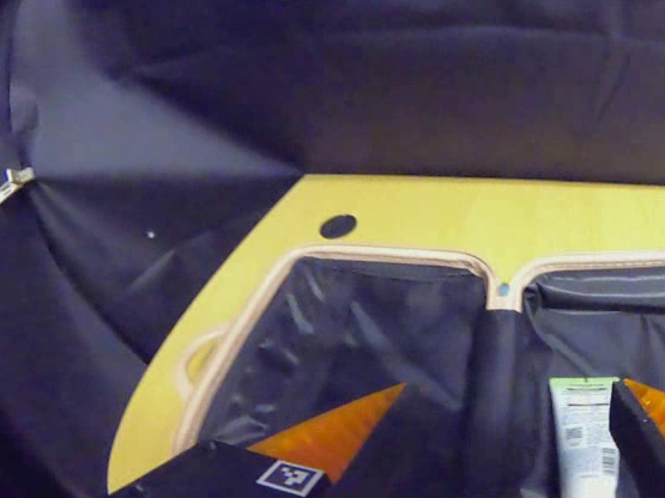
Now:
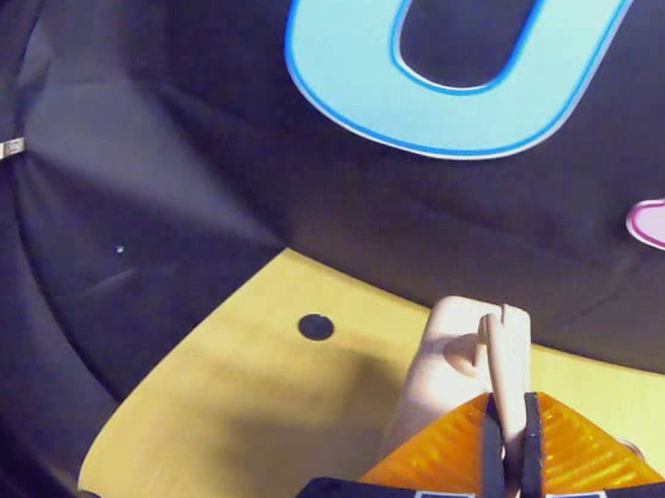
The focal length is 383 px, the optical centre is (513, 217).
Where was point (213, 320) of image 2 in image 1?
[240, 254]
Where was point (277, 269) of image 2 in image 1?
[297, 194]
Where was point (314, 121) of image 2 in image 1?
[258, 11]
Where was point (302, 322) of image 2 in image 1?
[324, 227]
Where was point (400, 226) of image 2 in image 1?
[374, 75]
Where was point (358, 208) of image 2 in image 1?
[331, 77]
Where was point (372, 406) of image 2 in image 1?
hidden
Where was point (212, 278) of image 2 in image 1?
[246, 231]
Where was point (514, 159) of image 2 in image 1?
out of view
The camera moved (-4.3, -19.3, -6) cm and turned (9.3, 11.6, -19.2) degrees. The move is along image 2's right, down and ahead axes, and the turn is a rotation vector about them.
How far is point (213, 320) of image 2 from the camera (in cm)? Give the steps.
In image 1: (240, 254)
Lens distortion: too large to triangulate
Depth ~ 41.8 cm
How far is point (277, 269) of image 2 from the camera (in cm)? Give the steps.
In image 1: (297, 194)
Lens distortion: too large to triangulate
Depth ~ 56.9 cm
